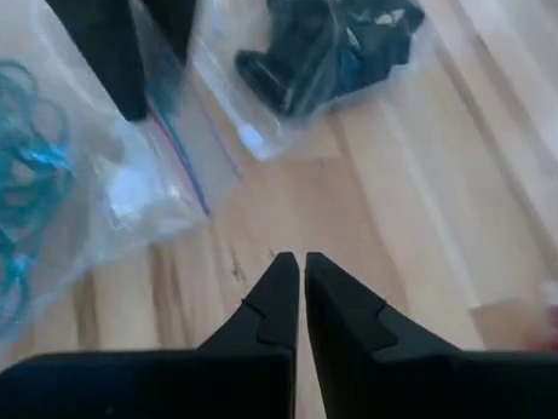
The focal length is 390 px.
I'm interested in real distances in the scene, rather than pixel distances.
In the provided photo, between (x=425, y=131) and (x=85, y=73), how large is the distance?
225 mm

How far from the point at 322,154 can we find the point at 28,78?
17.5 centimetres

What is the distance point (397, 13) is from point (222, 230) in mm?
185

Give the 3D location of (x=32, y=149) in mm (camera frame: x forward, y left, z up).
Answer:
(195, 125, 30)

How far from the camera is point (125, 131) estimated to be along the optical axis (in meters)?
0.219

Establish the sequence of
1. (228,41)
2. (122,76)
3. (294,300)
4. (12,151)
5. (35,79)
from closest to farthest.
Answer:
1. (294,300)
2. (122,76)
3. (12,151)
4. (35,79)
5. (228,41)

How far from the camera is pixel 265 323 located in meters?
0.067

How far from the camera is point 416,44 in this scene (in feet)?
1.060

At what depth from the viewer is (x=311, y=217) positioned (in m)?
0.228

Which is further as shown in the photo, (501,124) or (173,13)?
(501,124)

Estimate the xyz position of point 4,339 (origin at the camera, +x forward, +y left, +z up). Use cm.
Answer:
(16.4, 11.8, -5.6)

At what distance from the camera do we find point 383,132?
0.889 ft

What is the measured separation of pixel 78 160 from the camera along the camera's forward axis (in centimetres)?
20.4

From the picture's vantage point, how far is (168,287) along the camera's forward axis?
191 mm

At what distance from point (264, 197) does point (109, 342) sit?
0.108 metres

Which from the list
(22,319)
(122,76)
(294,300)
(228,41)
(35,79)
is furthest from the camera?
(228,41)

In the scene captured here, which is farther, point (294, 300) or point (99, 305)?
point (99, 305)

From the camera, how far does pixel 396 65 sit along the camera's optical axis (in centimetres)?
25.8

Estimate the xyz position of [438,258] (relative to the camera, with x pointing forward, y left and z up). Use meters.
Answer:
(0.237, -0.095, -0.029)

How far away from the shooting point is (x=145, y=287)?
18.9 cm

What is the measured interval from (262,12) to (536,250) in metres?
0.252

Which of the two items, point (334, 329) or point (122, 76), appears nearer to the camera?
point (334, 329)

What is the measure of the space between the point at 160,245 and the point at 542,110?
1.049 feet
